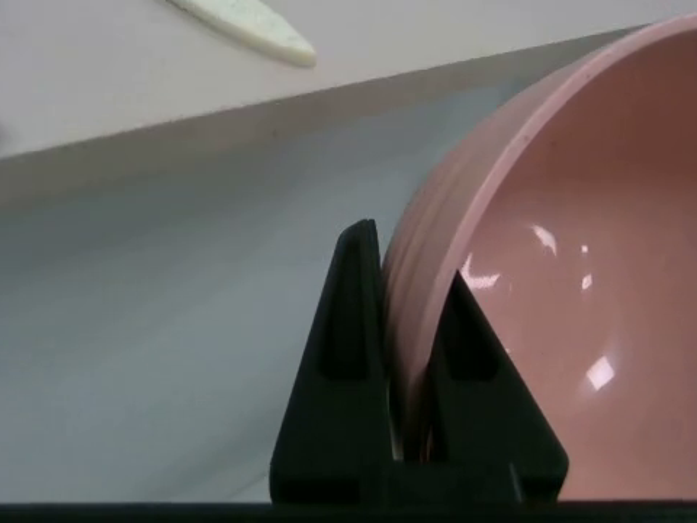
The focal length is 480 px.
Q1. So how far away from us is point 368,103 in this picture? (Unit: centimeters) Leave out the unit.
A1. 19.6

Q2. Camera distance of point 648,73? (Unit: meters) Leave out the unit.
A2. 0.108

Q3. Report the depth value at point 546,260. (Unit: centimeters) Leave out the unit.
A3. 15.7

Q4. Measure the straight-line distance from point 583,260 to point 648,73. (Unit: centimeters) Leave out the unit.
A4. 6.7

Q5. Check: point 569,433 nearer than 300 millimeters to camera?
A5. yes

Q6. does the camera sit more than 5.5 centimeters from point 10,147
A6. yes

